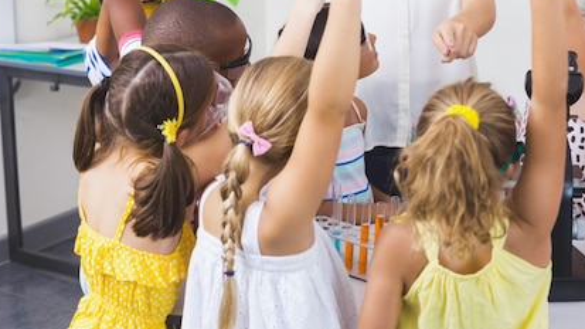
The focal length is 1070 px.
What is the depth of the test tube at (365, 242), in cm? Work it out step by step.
Endpoints: (369, 204), (361, 278)
Physical span ~ 13.5 cm
Span in pixels = sqrt((369 - 361)**2 + (278 - 204)**2) = 74 px
Distance = focal length * physical span / span in pixels = 1070 * 13.5 / 74 = 195.2 cm
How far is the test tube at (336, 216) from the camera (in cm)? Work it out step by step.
Endpoints: (335, 181), (338, 252)
Physical span ~ 13.4 cm
Span in pixels = sqrt((338 - 335)**2 + (252 - 181)**2) = 71 px
Distance = focal length * physical span / span in pixels = 1070 * 13.4 / 71 = 201.9 cm
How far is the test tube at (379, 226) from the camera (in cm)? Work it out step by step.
Endpoints: (376, 202), (375, 245)
Physical span ~ 8.0 cm
Span in pixels = sqrt((376 - 375)**2 + (245 - 202)**2) = 43 px
Distance = focal length * physical span / span in pixels = 1070 * 8.0 / 43 = 199.1 cm
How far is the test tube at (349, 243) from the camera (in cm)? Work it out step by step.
Endpoints: (349, 204), (350, 272)
Physical span ~ 12.8 cm
Span in pixels = sqrt((350 - 349)**2 + (272 - 204)**2) = 68 px
Distance = focal length * physical span / span in pixels = 1070 * 12.8 / 68 = 201.4 cm
